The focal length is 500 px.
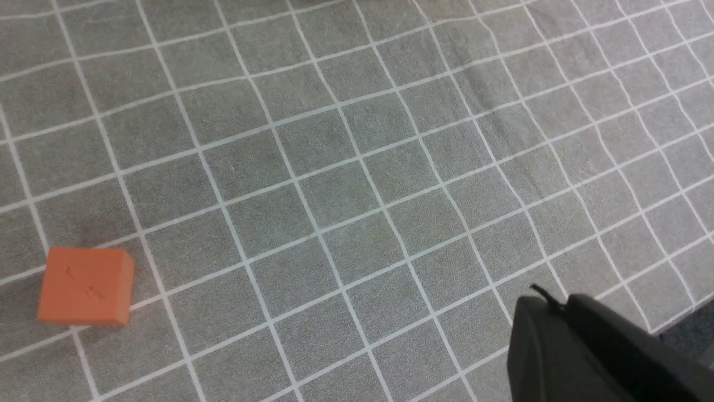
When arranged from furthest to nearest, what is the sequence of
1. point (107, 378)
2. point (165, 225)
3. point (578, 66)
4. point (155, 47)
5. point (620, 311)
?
point (578, 66)
point (620, 311)
point (155, 47)
point (165, 225)
point (107, 378)

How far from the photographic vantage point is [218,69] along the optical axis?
335 mm

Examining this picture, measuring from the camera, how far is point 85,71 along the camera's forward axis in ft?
1.03

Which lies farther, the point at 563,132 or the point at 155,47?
the point at 563,132

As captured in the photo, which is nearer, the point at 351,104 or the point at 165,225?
the point at 165,225

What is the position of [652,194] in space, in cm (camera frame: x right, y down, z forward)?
(23.1, -1.0, 39.9)

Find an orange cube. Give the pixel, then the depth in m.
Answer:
(87,286), 0.251 m

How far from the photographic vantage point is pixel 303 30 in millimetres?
360

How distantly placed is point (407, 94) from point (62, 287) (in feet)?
0.81

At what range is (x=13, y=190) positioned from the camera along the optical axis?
11.18 inches

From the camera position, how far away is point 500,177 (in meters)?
0.37

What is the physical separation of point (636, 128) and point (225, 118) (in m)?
0.33

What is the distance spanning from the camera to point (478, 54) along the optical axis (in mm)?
395

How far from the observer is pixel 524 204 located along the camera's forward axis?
0.37 metres

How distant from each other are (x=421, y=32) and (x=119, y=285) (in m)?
0.28

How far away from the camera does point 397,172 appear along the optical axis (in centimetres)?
34.8

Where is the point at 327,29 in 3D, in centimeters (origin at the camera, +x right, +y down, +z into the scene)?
(-2.4, -12.9, 36.6)

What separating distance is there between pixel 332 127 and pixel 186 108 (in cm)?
9.5
